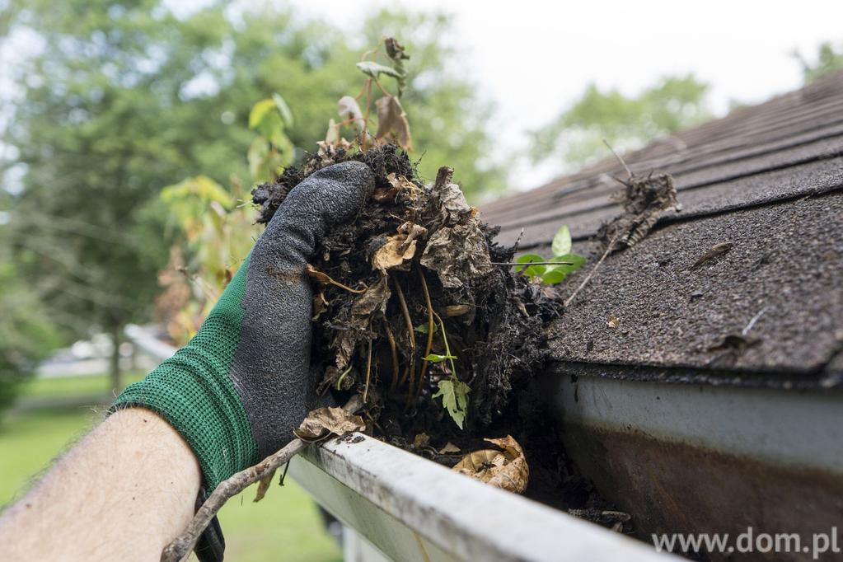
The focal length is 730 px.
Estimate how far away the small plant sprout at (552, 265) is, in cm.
44.2
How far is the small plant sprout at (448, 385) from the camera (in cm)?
38.2
